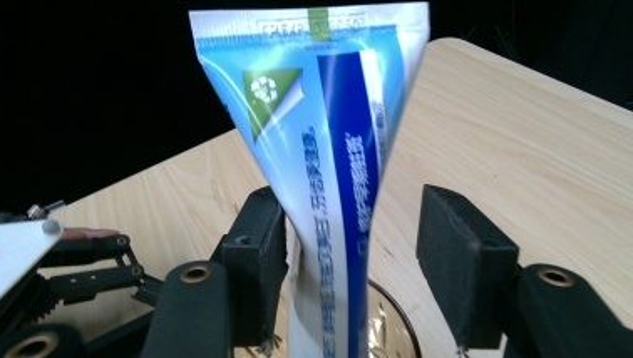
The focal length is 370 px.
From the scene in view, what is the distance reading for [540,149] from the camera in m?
0.306

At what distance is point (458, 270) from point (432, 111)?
0.313 metres

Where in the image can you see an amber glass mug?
(394, 343)

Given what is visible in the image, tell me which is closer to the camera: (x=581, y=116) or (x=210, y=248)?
(x=210, y=248)

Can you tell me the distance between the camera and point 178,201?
1.110ft

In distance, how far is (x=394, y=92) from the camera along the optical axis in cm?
8.2

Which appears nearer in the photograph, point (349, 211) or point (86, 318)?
point (349, 211)

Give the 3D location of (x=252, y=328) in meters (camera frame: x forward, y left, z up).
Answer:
(0.073, 0.013, -0.030)

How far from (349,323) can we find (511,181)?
0.824 ft

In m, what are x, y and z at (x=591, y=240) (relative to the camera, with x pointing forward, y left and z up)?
(0.241, -0.184, -0.041)

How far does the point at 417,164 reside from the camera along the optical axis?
1.043 feet

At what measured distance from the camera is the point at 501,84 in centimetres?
37.8

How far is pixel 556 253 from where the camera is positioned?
0.783 ft

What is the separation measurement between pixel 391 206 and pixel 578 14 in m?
1.169

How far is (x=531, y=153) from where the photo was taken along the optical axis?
304mm

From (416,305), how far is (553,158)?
0.576 ft

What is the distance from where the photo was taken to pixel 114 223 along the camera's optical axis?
333mm

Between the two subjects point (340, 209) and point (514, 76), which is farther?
point (514, 76)
